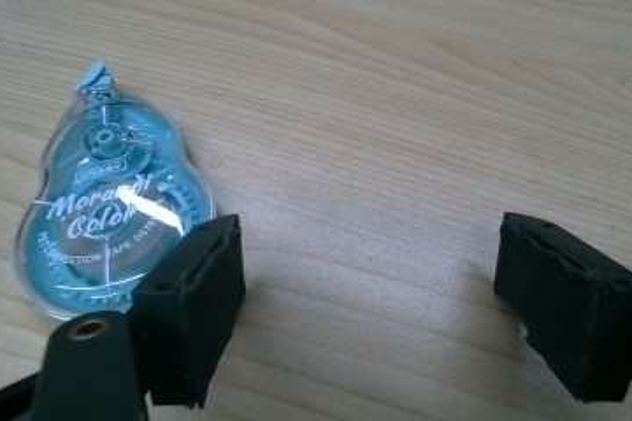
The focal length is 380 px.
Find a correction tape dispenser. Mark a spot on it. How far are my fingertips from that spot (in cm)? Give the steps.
Where the fingertips would meet: at (366, 232), depth ≈ 11.2 cm
Correction tape dispenser: at (111, 218), depth ≈ 9.9 cm
Forward = object depth - fingertip depth = 9.9 - 11.2 = -1.3 cm
Right of the fingertips ≈ -6.7 cm
Down from the fingertips ≈ -0.4 cm
Straight-line distance = √(forward² + right² + down²) = √((-1.3)² + (-6.7)² + (-0.4)²) = 6.8 cm
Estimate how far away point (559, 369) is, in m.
0.07
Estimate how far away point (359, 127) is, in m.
0.14
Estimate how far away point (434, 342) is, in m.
0.10
